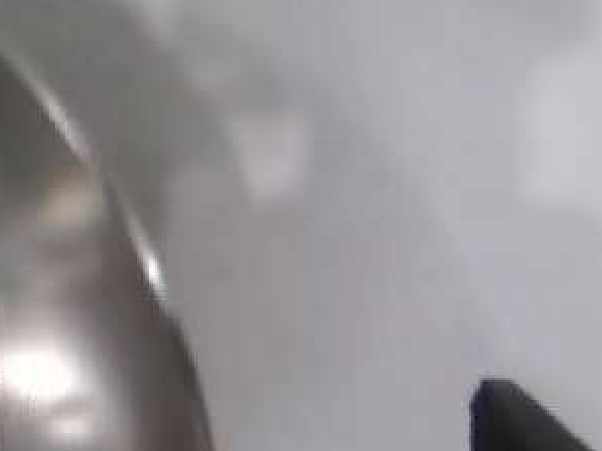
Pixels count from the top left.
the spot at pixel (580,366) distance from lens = 0.25m.
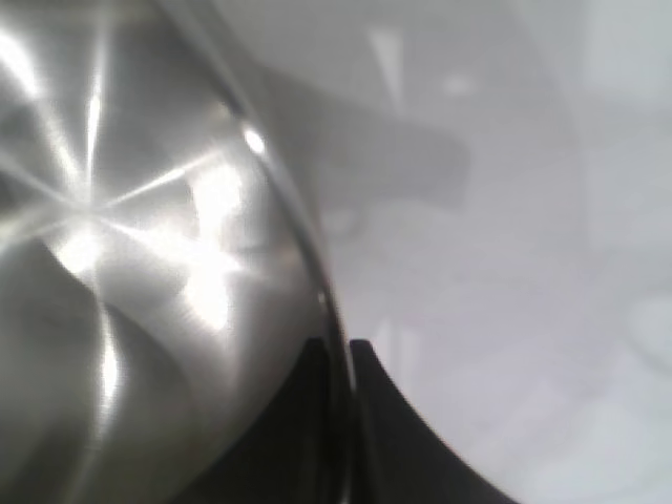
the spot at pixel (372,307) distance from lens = 0.21m.
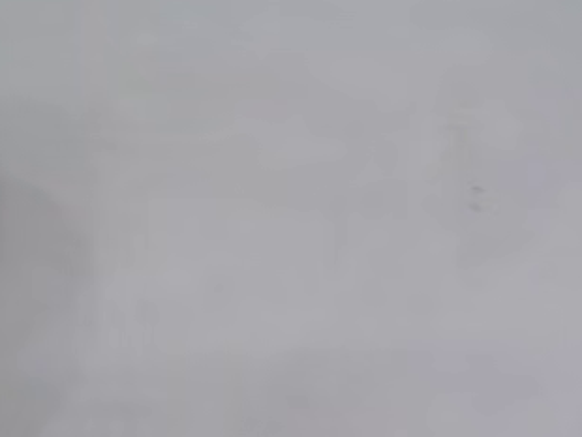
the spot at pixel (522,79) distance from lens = 0.50m.
